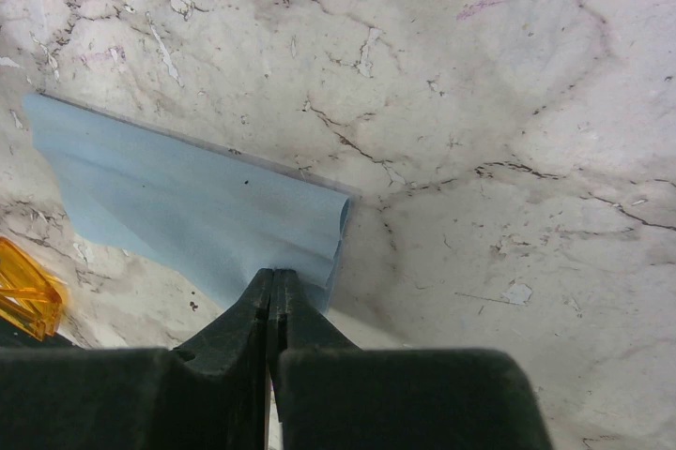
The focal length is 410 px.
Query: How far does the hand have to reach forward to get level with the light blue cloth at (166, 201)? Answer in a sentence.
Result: The approach-axis offset between the TCP and the light blue cloth at (166, 201) is 2.9 cm.
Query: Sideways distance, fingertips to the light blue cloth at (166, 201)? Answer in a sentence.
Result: Compared with the fingertips, the light blue cloth at (166, 201) sits off to the side by 4.3 cm left.
